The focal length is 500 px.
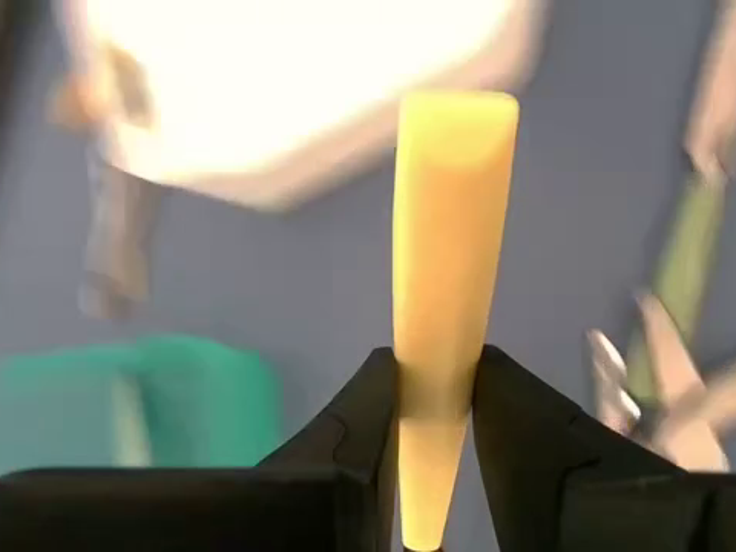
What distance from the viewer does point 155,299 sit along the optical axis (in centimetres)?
29.7

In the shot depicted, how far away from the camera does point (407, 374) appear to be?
0.324ft

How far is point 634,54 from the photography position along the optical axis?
0.24 meters

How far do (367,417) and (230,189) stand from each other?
0.19 m

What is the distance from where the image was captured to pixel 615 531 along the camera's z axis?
0.153 feet

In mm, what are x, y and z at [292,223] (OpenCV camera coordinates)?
(-42, -29, 278)

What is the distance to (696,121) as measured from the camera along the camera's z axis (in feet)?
0.73

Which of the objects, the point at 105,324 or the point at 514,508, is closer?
the point at 514,508

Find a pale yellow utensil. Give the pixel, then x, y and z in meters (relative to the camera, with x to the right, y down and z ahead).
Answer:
(450,292), at (0.015, 0.003, 0.088)

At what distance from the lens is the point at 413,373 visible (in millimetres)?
99

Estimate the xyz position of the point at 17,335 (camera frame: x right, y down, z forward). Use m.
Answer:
(-0.224, 0.038, 0.323)

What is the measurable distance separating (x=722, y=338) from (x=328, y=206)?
19.8 centimetres

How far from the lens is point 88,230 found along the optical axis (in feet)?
1.04

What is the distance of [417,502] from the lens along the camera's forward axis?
0.12m

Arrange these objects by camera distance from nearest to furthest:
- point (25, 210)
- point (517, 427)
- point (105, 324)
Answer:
point (517, 427) → point (105, 324) → point (25, 210)

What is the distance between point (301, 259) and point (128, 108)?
0.355 ft

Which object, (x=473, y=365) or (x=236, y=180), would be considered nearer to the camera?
(x=473, y=365)

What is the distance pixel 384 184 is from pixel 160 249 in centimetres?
14.1
